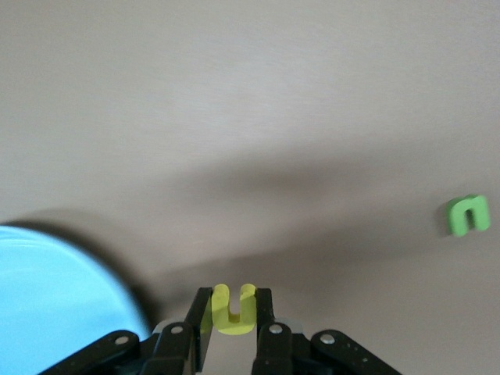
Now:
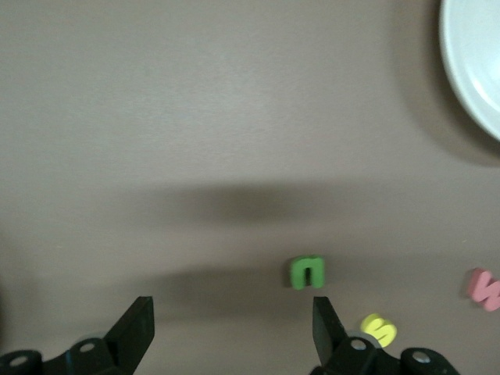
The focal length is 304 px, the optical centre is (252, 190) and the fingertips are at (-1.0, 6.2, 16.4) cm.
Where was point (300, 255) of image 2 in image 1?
[454, 197]
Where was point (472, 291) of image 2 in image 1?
out of view
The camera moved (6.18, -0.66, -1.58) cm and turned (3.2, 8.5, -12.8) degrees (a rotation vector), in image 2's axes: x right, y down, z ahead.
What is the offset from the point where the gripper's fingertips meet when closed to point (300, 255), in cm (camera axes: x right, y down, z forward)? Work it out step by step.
Same point in image 1: (454, 197)
Lens distortion: small
With the camera's turn undone = (454, 197) rotated by (-3.2, -8.5, 12.8) degrees = (388, 249)
Shift in x = 388 - 300 = 88 px
Pixels from centre = 388 - 252 = 136 px
Depth = (focal length * move right - pixels from centre * move ahead) / shift = (304 * 6.18 - 136 * (-1.58)) / 88 = (1878.72 - (-214.88)) / 88 = 2093.6 / 88 = 23.8 cm
Right of the camera = (x - centre x) * depth / focal length = (300 - 252) * 23.8 / 304 = 3.8 cm
Down from the camera = (y - centre y) * depth / focal length = (255 - 190) * 23.8 / 304 = 5.1 cm
From the fingertips = (right, down, depth) - fingertips = (3.8, 5.1, 23.8) - (-1.0, 6.2, 16.4) = (4.8, -1.1, 7.4) cm
Would the fingertips close on that exact spot? no
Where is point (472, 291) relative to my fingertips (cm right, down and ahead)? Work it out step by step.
Same point in image 1: out of view, so can't triangulate
Depth ~ 24.1 cm
Right of the camera ~ 17.7 cm
Down from the camera ~ 8.0 cm
From the fingertips = (right, down, depth) - fingertips = (17.7, 8.0, 24.1) - (-1.0, 6.2, 16.4) = (18.7, 1.8, 7.7) cm
Would the fingertips close on that exact spot? no
